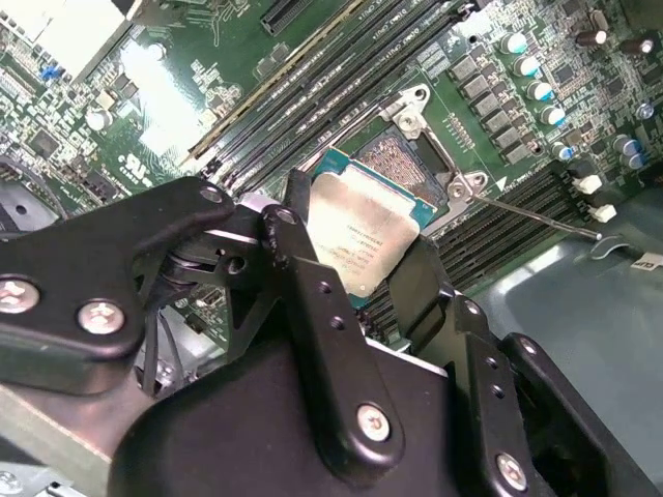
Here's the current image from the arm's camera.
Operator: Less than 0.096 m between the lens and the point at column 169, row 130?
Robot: No
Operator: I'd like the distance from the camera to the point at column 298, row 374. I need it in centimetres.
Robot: Estimated at 7.2 cm.
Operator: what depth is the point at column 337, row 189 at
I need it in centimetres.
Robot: The point at column 337, row 189 sits about 14.0 cm away.
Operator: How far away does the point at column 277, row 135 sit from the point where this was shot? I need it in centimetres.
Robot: Roughly 20.7 cm from the viewpoint.
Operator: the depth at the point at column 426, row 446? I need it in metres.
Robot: Estimated at 0.071 m.
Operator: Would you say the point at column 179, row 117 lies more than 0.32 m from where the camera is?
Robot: No
